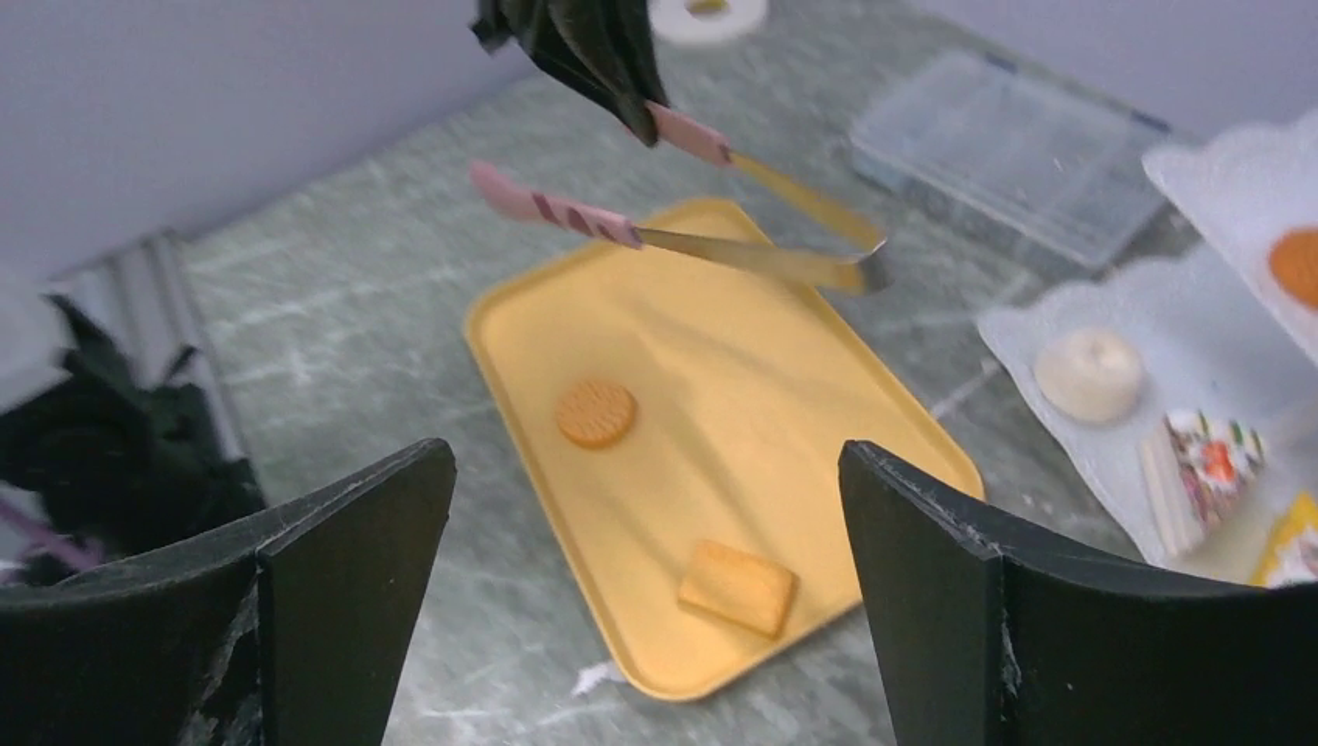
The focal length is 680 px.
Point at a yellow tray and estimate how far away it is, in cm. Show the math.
Pixel: (748, 369)
Opposite edges: (550, 523), (857, 337)
Span in the image = √((857 − 550)² + (523 − 337)²) = 359 px
Physical span ≈ 22.5 cm
Depth = focal length × physical span ÷ span in the image = 680 × 22.5 ÷ 359 = 42.6 cm
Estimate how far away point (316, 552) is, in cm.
8.7
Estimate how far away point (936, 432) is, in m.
0.394
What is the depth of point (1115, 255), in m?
0.454
